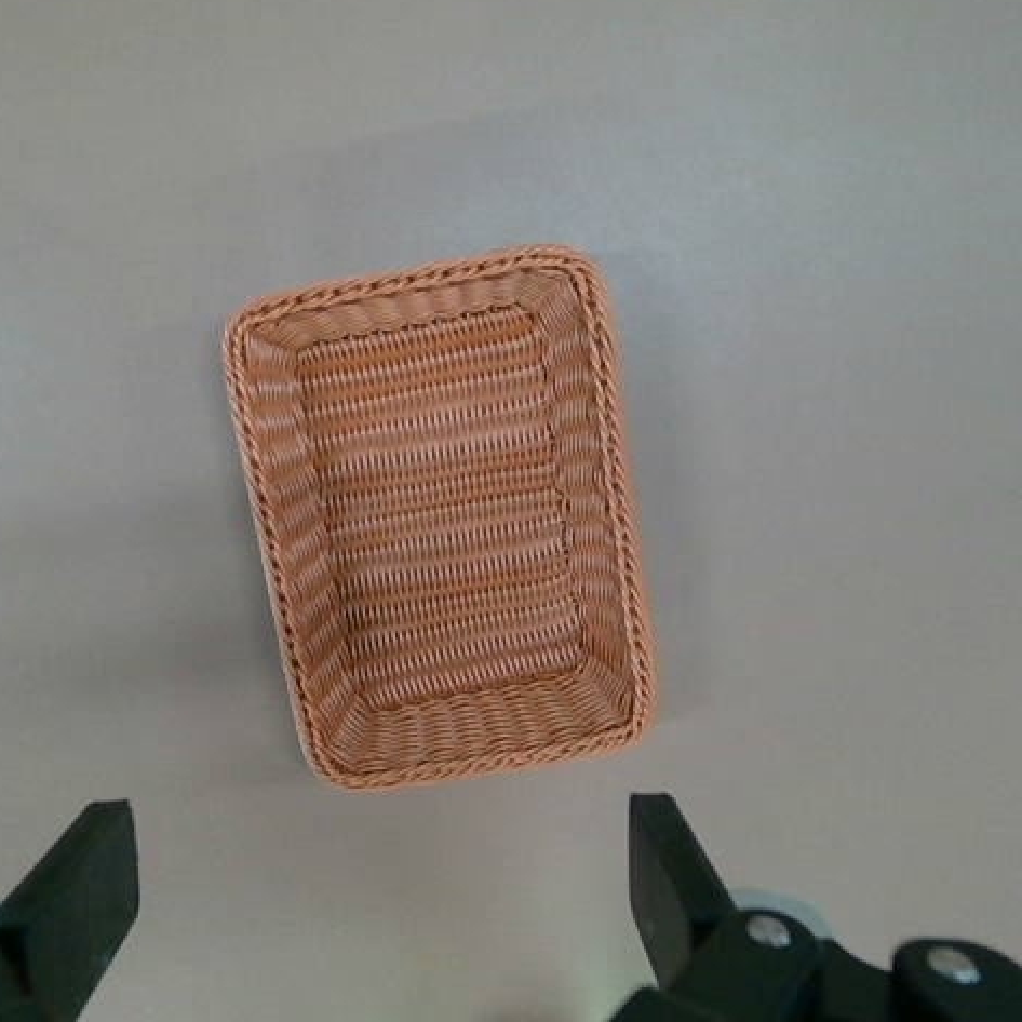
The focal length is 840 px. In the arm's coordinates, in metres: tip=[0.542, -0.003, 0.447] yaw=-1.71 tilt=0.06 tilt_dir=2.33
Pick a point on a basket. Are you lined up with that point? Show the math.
Basket: pixel (435, 515)
Going straight down, the gripper lands at: (442, 487)
Gap right in the image ≈ -0.006 m
Gap up in the image ≈ -0.020 m
Image right, in the arm's axes = (cos(yaw), sin(yaw)) = (cos(-1.71), sin(-1.71)) = (-0.139, -0.990)
Image up, in the arm's axes = (-sin(yaw), cos(yaw)) = (0.990, -0.139)
Move = gap right × image right + gap up × image up = -0.006 × (-0.139, -0.990) + (-0.020) × (0.990, -0.139) = (-0.019, 0.009) m
Goal = tip + move = (0.542, -0.003) + (-0.019, 0.009) = (0.523, 0.006) m
Distance to move = √((-0.019)² + 0.009²) = 0.021 m
Lined up (within 0.02 m)? 0.021 ≥ 0.02, so no
